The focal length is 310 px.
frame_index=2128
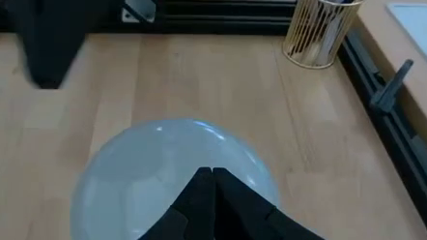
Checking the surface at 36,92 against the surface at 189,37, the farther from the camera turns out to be the surface at 189,37.
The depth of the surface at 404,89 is 46.3 centimeters.
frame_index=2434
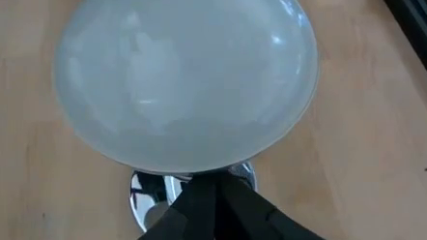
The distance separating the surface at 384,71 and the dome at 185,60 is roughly 28.1 centimeters.
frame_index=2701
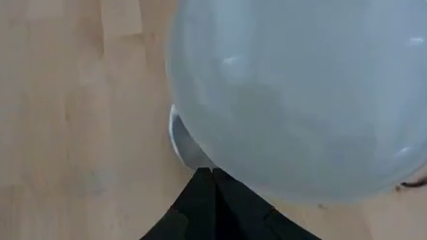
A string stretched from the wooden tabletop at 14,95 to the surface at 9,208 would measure 11.2 centimeters.
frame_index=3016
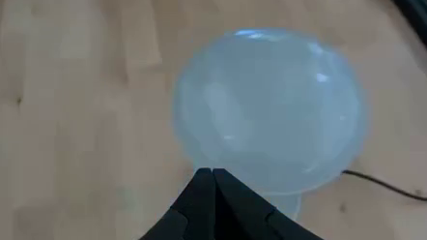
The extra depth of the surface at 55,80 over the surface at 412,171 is 5.2 centimeters.
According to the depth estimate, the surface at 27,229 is 28.2 centimeters from the camera.
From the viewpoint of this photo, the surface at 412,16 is 39.3 centimeters away.
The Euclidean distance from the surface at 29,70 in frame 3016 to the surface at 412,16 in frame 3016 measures 46.6 centimeters.
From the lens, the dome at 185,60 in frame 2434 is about 9.9 centimeters away.
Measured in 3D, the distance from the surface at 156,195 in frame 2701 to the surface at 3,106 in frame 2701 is 17.9 centimeters.
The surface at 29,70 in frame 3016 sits 37.4 centimeters from the camera.
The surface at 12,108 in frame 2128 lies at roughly 36.2 centimeters from the camera.
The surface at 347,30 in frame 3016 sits 39.7 centimeters from the camera.
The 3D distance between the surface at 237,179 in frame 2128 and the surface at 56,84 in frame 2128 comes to 7.5 centimeters.
